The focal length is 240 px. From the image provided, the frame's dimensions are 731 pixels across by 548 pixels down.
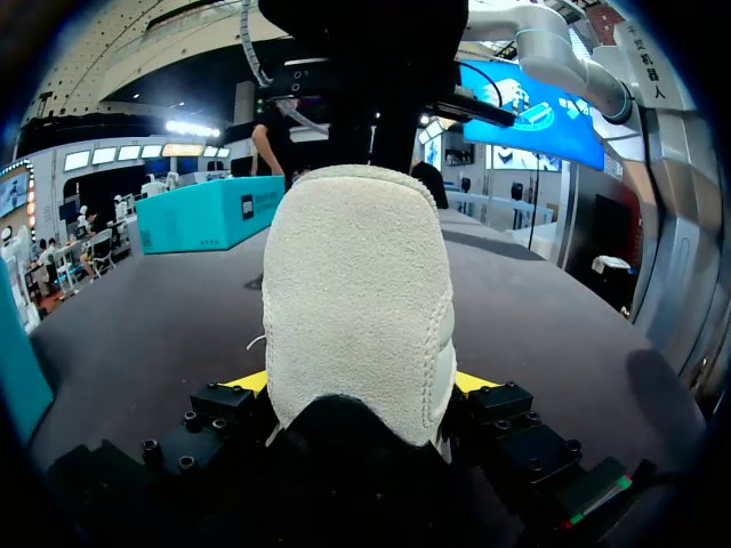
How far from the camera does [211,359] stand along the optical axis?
154 mm

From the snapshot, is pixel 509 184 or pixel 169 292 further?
pixel 509 184

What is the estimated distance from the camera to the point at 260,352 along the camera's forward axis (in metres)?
0.169

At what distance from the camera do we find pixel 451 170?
191.67 inches

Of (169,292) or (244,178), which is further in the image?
(244,178)

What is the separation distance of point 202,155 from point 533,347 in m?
6.789

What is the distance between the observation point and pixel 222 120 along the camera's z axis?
434.2cm

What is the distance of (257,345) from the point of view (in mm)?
175

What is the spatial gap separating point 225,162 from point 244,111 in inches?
56.17

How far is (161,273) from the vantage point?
0.311 m

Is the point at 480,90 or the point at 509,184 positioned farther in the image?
the point at 509,184

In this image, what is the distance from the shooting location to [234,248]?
1.414 feet

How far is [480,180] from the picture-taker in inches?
163.19

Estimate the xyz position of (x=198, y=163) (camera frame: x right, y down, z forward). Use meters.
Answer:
(-4.120, -2.898, 4.478)

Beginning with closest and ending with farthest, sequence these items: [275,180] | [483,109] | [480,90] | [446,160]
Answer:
[483,109] < [275,180] < [480,90] < [446,160]

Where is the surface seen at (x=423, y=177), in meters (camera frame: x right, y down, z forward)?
(0.357, -0.609, 1.318)

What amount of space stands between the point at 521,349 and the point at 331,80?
229mm

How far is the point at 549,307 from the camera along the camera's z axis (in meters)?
0.225

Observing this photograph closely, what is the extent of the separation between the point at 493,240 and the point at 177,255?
712 mm

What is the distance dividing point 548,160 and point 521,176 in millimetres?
739

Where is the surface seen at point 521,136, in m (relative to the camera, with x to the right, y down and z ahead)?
(0.999, -0.907, 1.081)

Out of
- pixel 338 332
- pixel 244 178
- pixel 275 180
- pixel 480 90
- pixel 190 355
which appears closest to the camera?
pixel 338 332

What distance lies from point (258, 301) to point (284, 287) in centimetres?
19.8
